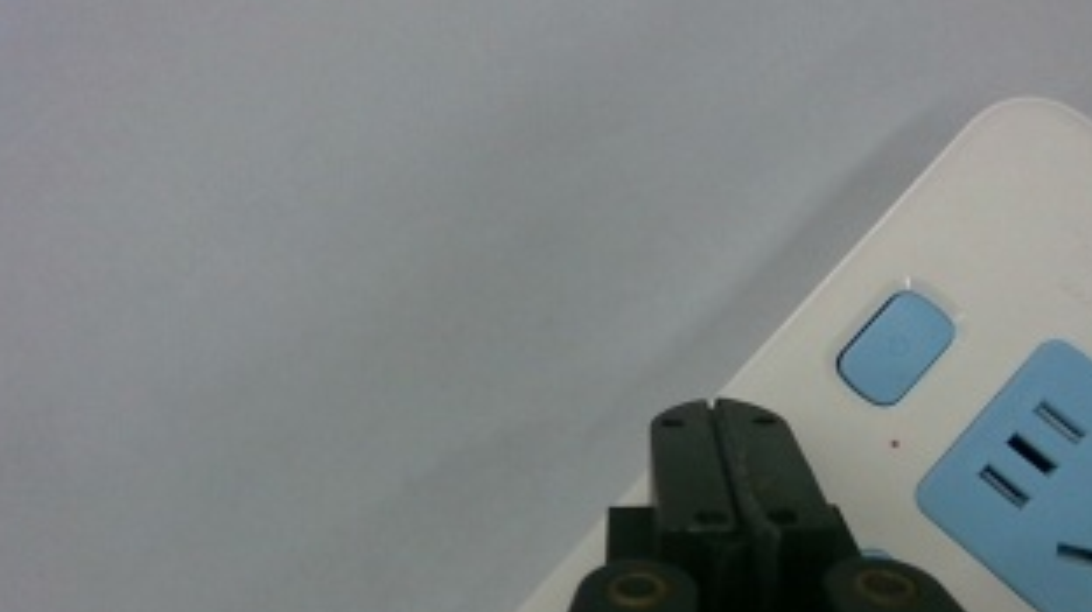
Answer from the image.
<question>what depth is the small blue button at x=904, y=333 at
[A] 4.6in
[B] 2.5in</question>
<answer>A</answer>
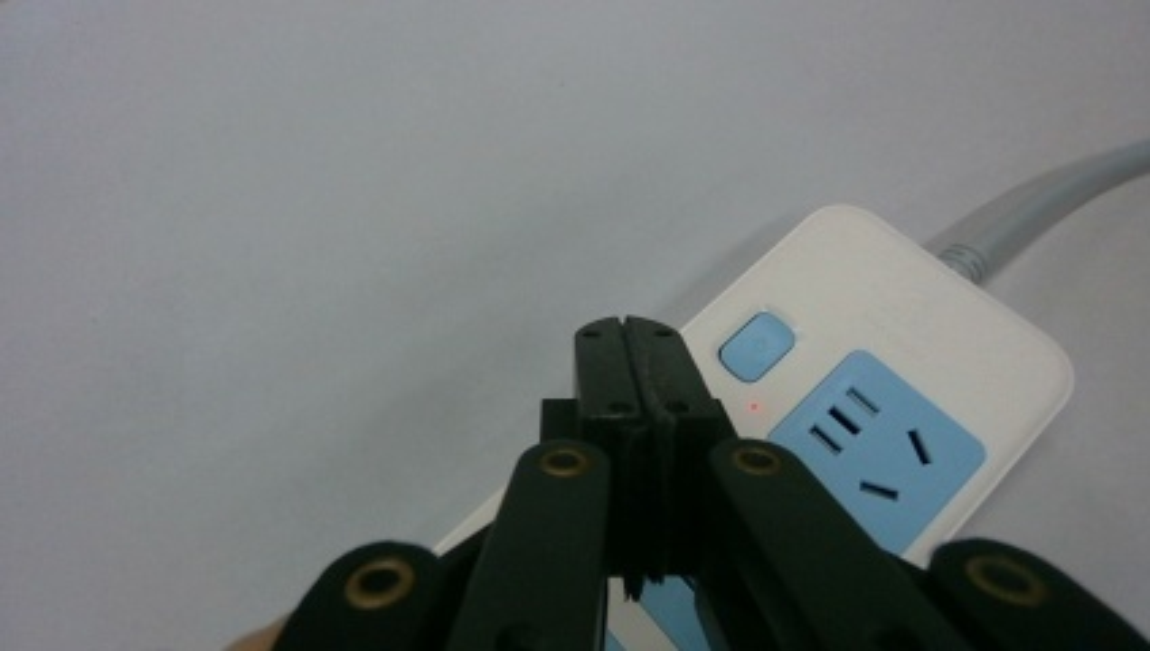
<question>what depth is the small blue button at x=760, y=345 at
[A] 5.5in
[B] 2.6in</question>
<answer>A</answer>
